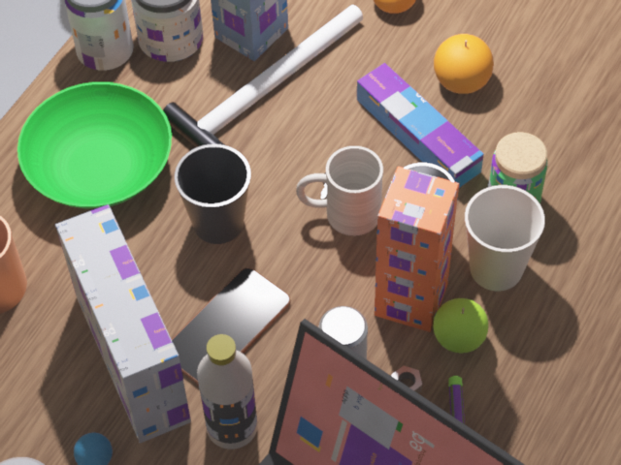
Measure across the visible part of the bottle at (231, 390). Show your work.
True span ≈ 5.7 cm
Endpoints: (201, 395), (254, 387)
Span in the image = √((254 − 201)² + (395 − 387)²) = 54 px
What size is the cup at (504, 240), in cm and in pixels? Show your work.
True span ≈ 12.9 cm
Endpoints: (504, 186), (504, 290)
Span in the image = 290 − 186 = 104 px
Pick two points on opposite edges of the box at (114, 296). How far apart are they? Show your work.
True span ≈ 26.3 cm
Endpoints: (79, 216), (172, 429)
Span in the image = √((172 − 79)² + (429 − 216)²) = 232 px
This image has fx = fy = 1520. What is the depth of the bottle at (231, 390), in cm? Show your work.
Depth = focal length × true span ÷ span in the image = 1520 × 5.7 ÷ 54 = 160.4 cm
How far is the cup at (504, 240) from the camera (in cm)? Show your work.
Depth = focal length × true span ÷ span in the image = 1520 × 12.9 ÷ 104 = 188.5 cm
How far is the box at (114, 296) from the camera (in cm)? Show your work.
Depth = focal length × true span ÷ span in the image = 1520 × 26.3 ÷ 232 = 172.3 cm
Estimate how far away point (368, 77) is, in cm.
195.1
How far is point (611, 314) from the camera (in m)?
1.80
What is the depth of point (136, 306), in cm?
163.2
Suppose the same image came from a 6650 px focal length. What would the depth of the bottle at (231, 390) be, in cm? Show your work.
Depth = focal length × true span ÷ span in the image = 6650 × 5.7 ÷ 54 = 701.9 cm
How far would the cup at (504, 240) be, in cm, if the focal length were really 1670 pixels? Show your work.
Depth = focal length × true span ÷ span in the image = 1670 × 12.9 ÷ 104 = 207.1 cm
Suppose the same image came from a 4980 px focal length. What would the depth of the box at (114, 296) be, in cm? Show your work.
Depth = focal length × true span ÷ span in the image = 4980 × 26.3 ÷ 232 = 564.5 cm
